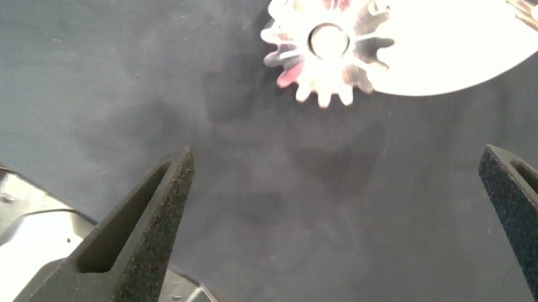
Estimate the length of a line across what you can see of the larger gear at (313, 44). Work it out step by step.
Physical size ≈ 4.9 cm
Edge pixels: (275, 49), (385, 37)
Size in the image = √((385 - 275)² + (49 - 37)²) = 111 px
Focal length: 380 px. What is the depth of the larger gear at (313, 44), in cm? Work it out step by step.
Distance = focal length × physical size / size in the image = 380 × 4.9 / 111 = 16.8 cm
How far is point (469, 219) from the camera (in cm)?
23.0
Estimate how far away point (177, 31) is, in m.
0.18
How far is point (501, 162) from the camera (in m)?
0.11
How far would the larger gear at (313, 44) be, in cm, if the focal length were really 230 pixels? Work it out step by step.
Distance = focal length × physical size / size in the image = 230 × 4.9 / 111 = 10.2 cm
